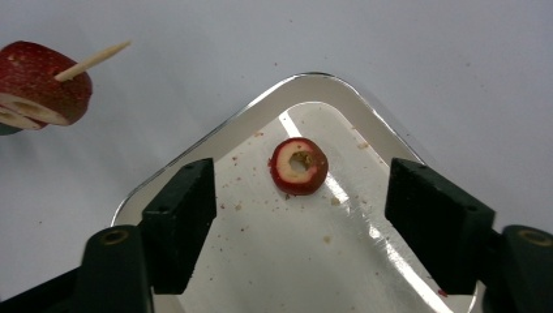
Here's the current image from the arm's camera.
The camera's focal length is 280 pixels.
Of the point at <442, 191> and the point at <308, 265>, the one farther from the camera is the point at <308, 265>.
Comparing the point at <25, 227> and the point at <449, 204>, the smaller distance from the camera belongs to the point at <449, 204>.
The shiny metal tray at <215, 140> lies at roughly 15.1 centimeters from the camera.
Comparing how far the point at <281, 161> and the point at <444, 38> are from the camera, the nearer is the point at <281, 161>.
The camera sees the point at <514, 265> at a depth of 5.4 centimeters.
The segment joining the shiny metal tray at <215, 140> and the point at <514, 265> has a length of 12.8 centimeters.
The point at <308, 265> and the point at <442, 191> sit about 8.7 centimeters from each other.
